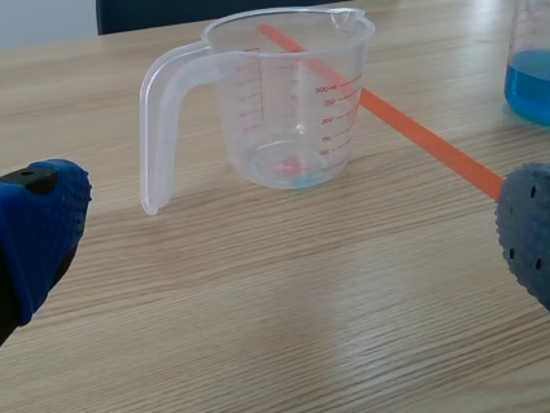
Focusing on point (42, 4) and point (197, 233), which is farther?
point (42, 4)

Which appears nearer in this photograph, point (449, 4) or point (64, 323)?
point (64, 323)

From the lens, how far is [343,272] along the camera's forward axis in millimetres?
243

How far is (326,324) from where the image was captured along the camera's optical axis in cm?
21.7

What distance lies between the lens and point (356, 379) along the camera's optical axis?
194 millimetres

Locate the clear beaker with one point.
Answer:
(281, 95)

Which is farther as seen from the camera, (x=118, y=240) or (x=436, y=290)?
(x=118, y=240)

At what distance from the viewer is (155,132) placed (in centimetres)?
27.1

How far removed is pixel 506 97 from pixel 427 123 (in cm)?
6.3

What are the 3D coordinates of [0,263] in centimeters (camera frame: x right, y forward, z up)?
(-4.7, 8.5, -1.0)

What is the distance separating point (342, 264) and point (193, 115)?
0.205 meters

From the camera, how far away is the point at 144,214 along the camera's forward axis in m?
0.287

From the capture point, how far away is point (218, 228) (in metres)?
0.274

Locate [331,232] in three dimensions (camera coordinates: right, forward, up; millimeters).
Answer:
(29, 270, -13)

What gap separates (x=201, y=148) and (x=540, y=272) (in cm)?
27.6

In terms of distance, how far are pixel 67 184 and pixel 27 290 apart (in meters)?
0.023

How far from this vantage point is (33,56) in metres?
0.546

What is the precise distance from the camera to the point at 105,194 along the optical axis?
305mm
